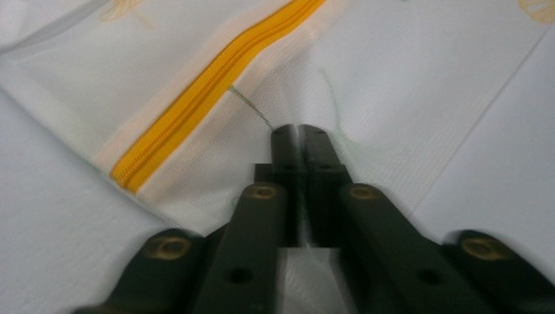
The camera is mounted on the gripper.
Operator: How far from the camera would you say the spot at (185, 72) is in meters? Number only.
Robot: 0.115
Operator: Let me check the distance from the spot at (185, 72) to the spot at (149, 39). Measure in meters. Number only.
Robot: 0.021
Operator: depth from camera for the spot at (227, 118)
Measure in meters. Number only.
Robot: 0.109
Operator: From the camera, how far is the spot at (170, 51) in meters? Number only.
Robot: 0.116
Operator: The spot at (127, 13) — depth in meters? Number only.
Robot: 0.125
